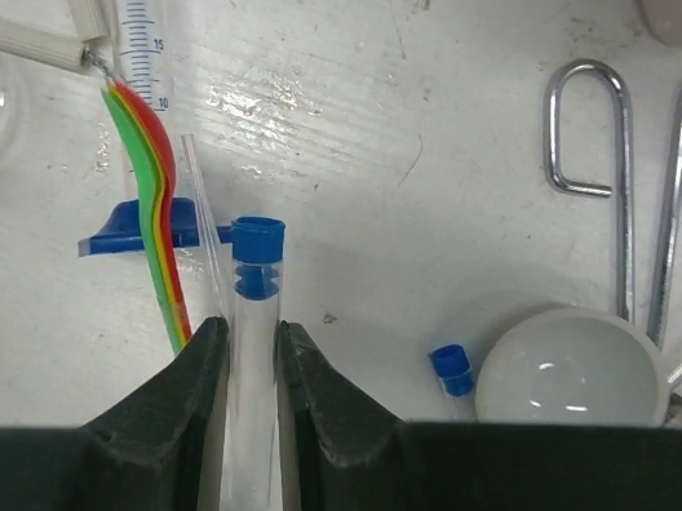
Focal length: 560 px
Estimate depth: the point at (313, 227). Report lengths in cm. 21.9 cm.
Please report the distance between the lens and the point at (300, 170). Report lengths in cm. 21.6 cm.
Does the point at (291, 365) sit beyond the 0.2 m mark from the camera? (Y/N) N.
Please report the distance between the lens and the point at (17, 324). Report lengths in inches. 8.5 in.
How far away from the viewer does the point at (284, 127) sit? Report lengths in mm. 214 mm.
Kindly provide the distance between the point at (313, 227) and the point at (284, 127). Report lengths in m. 0.040 m.
